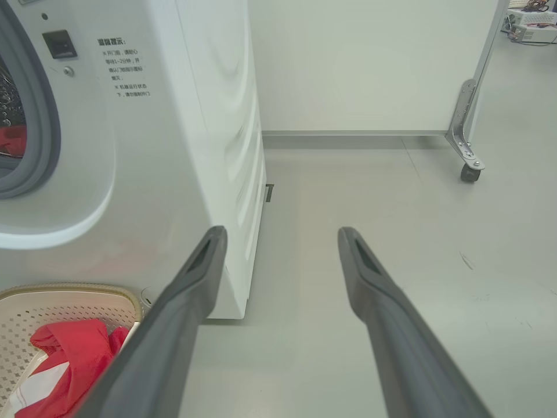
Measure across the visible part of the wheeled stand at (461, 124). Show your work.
Physical size ≈ 24.1 cm
Opposite edges: (459, 93), (467, 182)
Size in the image = √((467 - 459)² + (182 - 93)²) = 89 px
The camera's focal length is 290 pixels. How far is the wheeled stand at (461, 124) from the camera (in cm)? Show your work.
Distance from the camera = focal length · physical size / size in the image = 290 · 24.1 / 89 = 78.5 cm
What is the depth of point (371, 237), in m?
0.63
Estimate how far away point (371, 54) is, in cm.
70.8
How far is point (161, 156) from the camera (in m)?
0.26
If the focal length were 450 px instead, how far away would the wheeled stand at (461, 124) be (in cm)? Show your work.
Distance from the camera = focal length · physical size / size in the image = 450 · 24.1 / 89 = 121.9 cm
